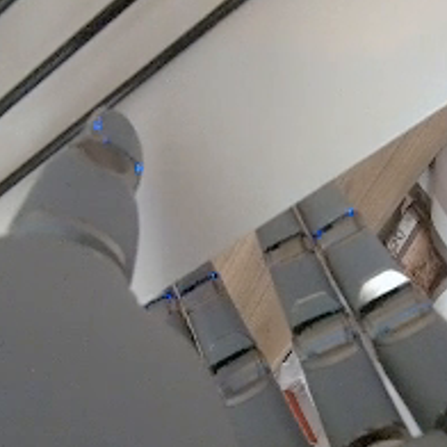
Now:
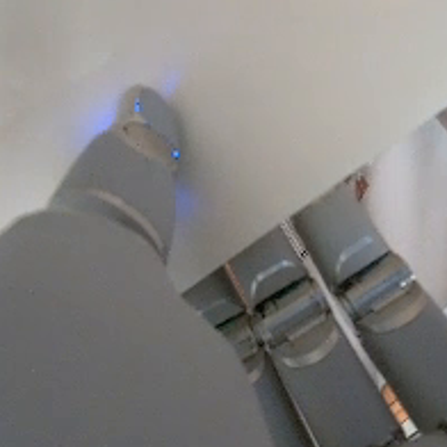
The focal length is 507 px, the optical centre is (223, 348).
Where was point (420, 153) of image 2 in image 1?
out of view
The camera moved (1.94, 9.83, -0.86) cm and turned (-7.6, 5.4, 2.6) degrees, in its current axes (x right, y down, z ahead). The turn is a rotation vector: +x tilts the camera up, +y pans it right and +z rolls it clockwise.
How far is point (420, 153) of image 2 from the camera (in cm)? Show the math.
Same point in image 1: out of view, so can't triangulate
Depth by eye ≈ 53.7 cm
